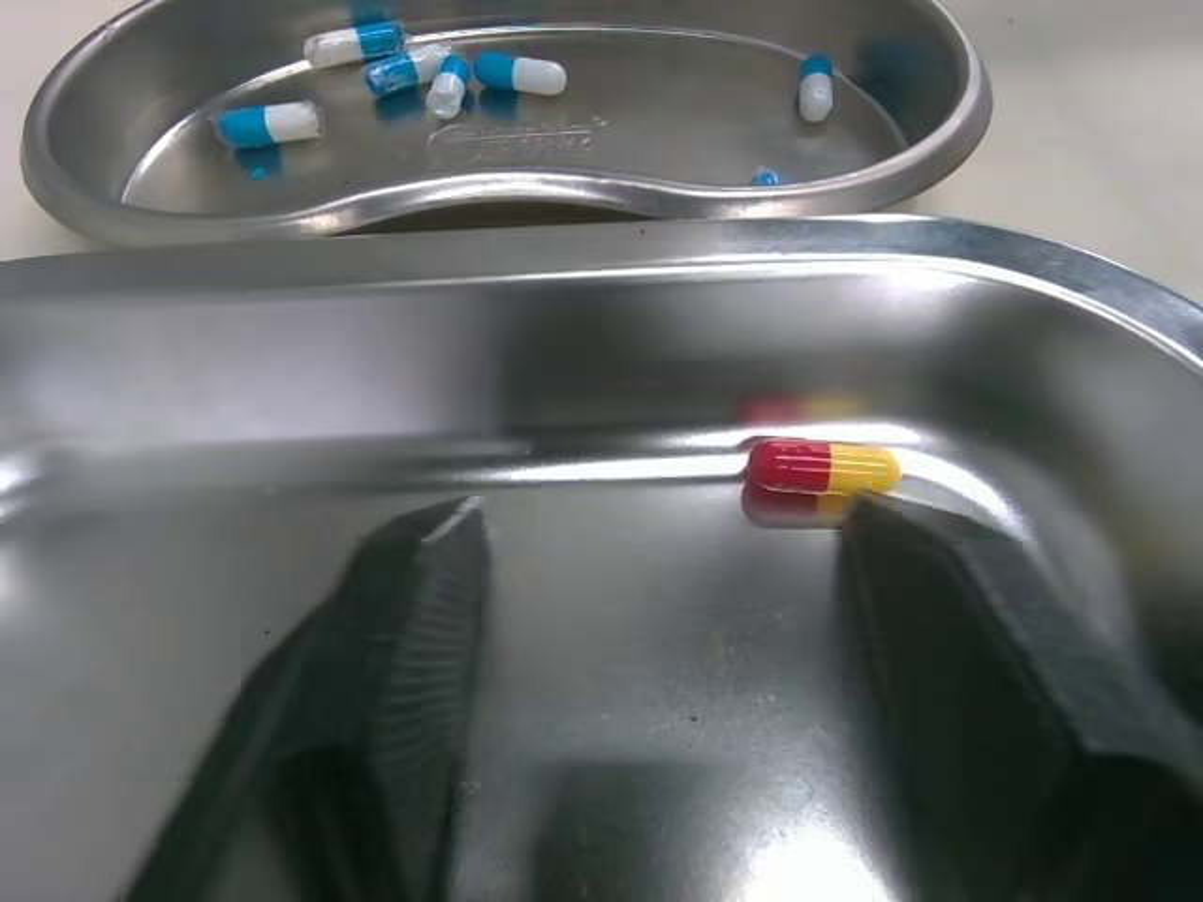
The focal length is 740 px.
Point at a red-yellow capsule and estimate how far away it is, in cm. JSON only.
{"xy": [782, 465], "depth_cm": 10.6}
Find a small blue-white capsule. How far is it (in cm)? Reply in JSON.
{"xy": [499, 70], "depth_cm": 17.4}
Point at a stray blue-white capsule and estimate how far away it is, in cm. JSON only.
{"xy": [416, 66], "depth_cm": 17.8}
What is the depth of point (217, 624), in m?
0.10
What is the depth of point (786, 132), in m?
0.16
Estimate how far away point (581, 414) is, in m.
0.11
